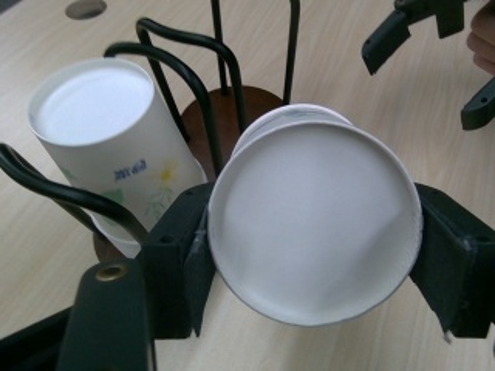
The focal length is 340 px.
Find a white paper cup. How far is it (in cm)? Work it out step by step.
Location: (316, 217)
Endpoints: (209, 224), (421, 224)
Size in the image = 421 - 209 = 212 px
Real size ≈ 5.2 cm
Depth = focal length * real size / size in the image = 340 * 5.2 / 212 = 8.3 cm
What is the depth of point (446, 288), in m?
0.077
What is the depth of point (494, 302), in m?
0.072
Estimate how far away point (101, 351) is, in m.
0.049
